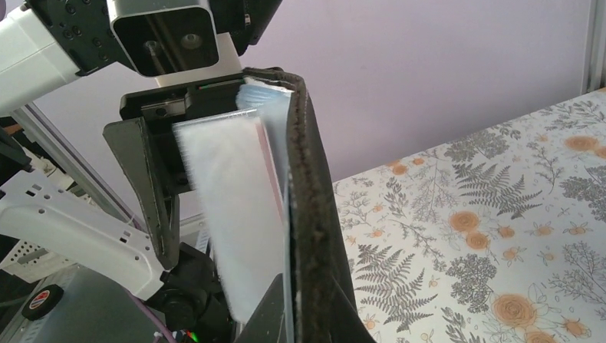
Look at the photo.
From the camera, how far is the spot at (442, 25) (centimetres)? approx. 56.8 centimetres
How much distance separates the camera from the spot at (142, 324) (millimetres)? approx. 567 millimetres
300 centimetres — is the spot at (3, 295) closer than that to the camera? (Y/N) Y
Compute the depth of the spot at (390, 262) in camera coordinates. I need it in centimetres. approx. 48.6 centimetres
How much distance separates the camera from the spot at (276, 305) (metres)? approx. 0.070 metres
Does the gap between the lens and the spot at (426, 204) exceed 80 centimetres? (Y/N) N
